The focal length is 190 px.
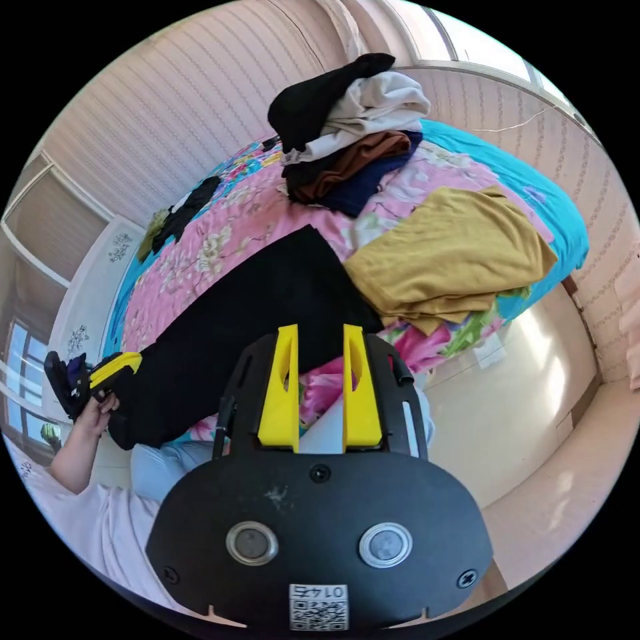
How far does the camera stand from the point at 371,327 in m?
0.24

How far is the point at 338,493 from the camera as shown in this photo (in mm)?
39

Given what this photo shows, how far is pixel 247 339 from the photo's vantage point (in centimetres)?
30.3

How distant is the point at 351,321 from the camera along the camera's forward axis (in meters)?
0.25

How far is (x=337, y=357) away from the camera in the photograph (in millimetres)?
252

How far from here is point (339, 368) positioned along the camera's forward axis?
262 mm

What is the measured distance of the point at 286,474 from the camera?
4.3 cm

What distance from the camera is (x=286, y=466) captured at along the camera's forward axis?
45mm
